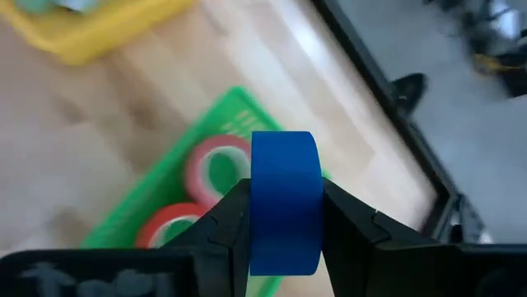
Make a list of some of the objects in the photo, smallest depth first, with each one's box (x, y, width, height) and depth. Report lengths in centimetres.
- yellow plastic bin: [0, 0, 194, 65], 15.0 cm
- red tape roll: [136, 203, 71, 45], 17.9 cm
- red tape roll: [185, 135, 65, 75], 19.6 cm
- green plastic tray: [82, 87, 200, 210], 24.9 cm

